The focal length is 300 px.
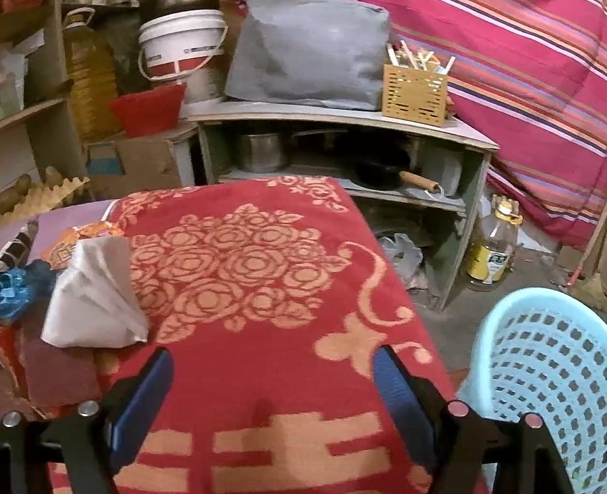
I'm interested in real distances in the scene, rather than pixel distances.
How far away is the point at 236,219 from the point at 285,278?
0.405ft

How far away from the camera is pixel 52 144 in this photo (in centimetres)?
60.9

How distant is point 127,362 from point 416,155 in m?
0.847

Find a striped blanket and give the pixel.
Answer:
[512,46]

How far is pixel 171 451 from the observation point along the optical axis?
5.14 inches

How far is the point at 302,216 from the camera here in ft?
1.140

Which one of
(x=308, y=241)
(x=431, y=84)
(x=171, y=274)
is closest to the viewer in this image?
(x=171, y=274)

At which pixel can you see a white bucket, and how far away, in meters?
(179, 51), 0.708 meters

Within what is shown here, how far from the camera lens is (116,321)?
6.94 inches

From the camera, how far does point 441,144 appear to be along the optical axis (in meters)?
0.691

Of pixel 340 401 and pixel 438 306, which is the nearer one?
pixel 340 401

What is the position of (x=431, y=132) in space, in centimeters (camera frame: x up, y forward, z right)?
(25.7, 58.9, 29.0)

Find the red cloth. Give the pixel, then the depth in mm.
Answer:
(271,288), 251 mm

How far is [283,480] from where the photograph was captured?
12.4 centimetres

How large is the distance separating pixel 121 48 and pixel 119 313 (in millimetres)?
1085

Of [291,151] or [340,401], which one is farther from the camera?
[291,151]

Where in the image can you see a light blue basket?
(560,394)

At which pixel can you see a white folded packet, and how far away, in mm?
[97,297], 167 mm

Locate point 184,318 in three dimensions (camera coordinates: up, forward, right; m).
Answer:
(-0.057, 0.220, -0.095)

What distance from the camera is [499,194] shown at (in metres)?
1.023

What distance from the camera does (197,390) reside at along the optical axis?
0.555 feet

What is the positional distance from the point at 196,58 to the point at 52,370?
91.6cm
